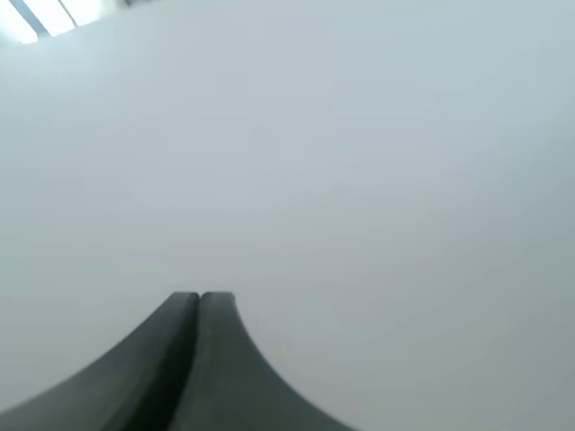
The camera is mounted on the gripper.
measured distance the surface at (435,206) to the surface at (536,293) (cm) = 11.4
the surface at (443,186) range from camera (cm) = 49.2
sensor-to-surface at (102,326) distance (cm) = 49.8
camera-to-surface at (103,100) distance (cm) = 55.1
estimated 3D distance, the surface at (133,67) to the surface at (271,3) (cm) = 16.8
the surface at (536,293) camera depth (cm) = 46.8
